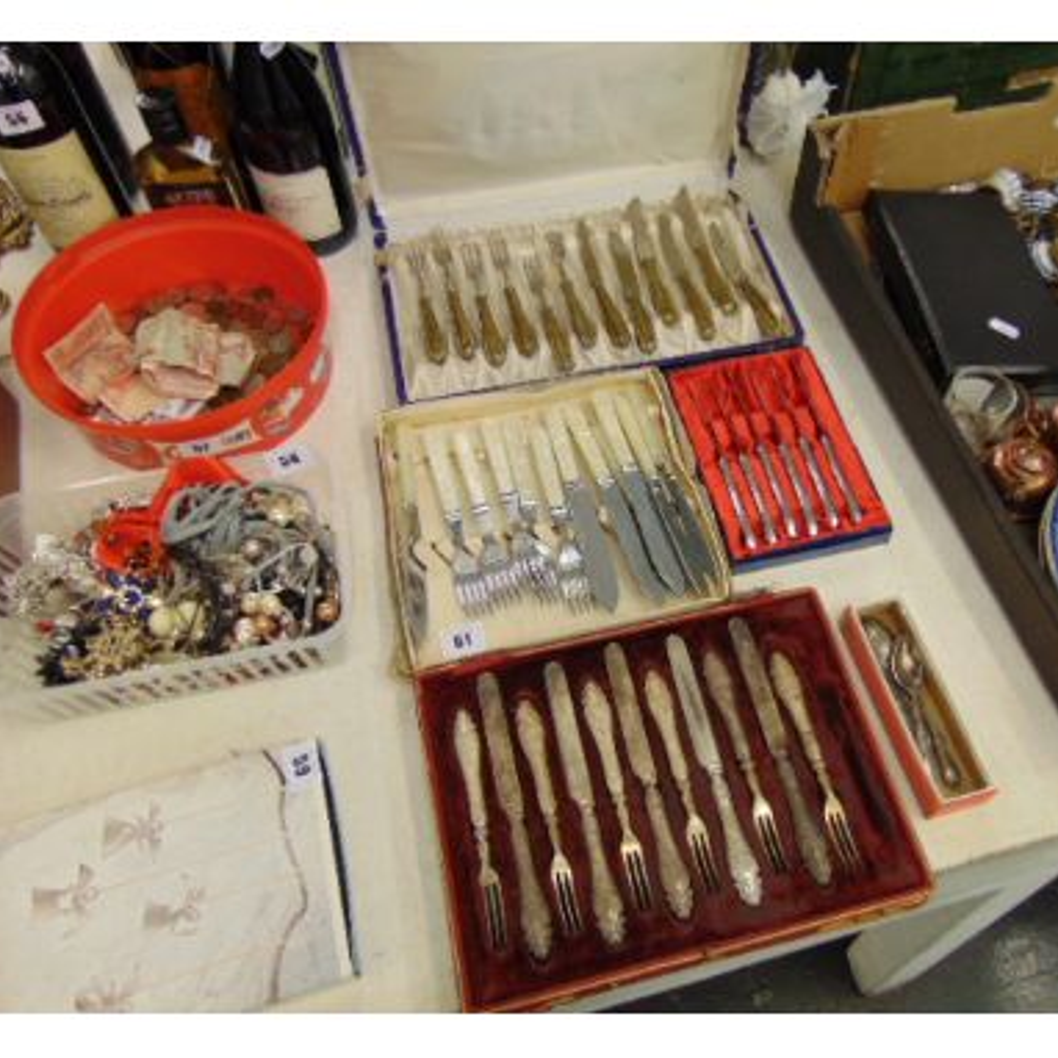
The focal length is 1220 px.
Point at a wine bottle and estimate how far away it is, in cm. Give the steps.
Position in the image: (292, 145)
Edge pixels: (256, 45), (330, 250)
Size in the image = √((330 − 256)² + (250 − 45)²) = 218 px
Actual size ≈ 17.8 cm
Depth = focal length × actual size / size in the image = 1220 × 17.8 / 218 = 99.6 cm
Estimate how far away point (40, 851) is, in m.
0.79
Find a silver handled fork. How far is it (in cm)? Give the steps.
Position in the image: (480, 823)
Edge pixels: (461, 710), (499, 948)
Size in the image = √((499 − 461)² + (948 − 710)²) = 241 px
Actual size ≈ 16.3 cm
Depth = focal length × actual size / size in the image = 1220 × 16.3 / 241 = 82.5 cm
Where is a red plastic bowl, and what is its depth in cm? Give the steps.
Position in the image: (162, 270)
Edge pixels: (18, 311), (322, 333)
Size in the image = √((322 − 18)² + (333 − 311)²) = 305 px
Actual size ≈ 24.6 cm
Depth = focal length × actual size / size in the image = 1220 × 24.6 / 305 = 98.4 cm
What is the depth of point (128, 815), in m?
0.81
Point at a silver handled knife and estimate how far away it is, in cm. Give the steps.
Position in the image: (585, 804)
Edge pixels: (552, 663), (616, 943)
Size in the image = √((616 − 552)² + (943 − 663)²) = 287 px
Actual size ≈ 19.1 cm
Depth = focal length × actual size / size in the image = 1220 × 19.1 / 287 = 81.2 cm
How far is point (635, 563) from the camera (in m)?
0.90
